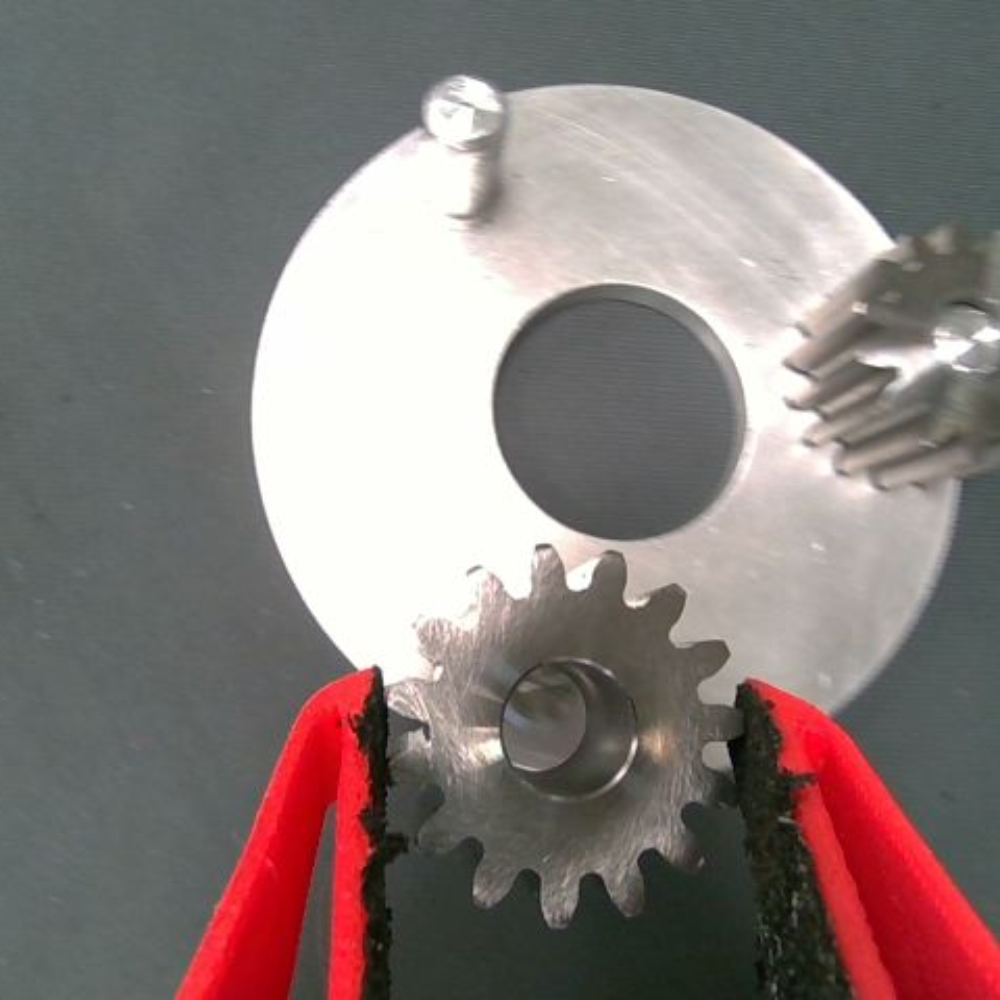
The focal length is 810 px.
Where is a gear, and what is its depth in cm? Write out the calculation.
Position in the image: (582, 671)
Endpoints: (536, 551), (588, 874)
Apparent size = sqrt((588 - 536)**2 + (874 - 551)**2) = 327 px
Actual size ~ 3.5 cm
Distance from the camera = focal length * actual size / apparent size = 810 * 3.5 / 327 = 8.7 cm
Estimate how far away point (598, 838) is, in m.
0.086
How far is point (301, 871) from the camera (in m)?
0.076
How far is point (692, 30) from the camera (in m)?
0.174
